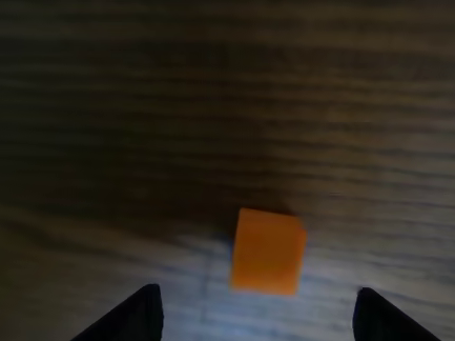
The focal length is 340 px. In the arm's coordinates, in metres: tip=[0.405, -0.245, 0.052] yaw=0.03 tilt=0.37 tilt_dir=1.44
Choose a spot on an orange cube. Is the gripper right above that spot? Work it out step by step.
Orange cube: pixel (269, 233)
Going straight down, the gripper lands at: (251, 264)
Error right in the image ≈ 0.006 m
Error up in the image ≈ 0.012 m
Image right, in the arm's axes = (cos(yaw), sin(yaw)) = (cos(0.03), sin(0.03)) = (1.000, 0.030)
Image up, in the arm's axes = (-sin(yaw), cos(yaw)) = (-0.030, 1.000)
Move = error right × image right + error up × image up = 0.006 × (1.000, 0.030) + 0.012 × (-0.030, 1.000) = (0.006, 0.012) m
Goal = tip + move = (0.405, -0.245) + (0.006, 0.012) = (0.411, -0.233) m
Length of the move = √(0.006² + 0.012²) = 0.013 m
Lined up (within 0.02 m)? 0.013 < 0.02, so yes
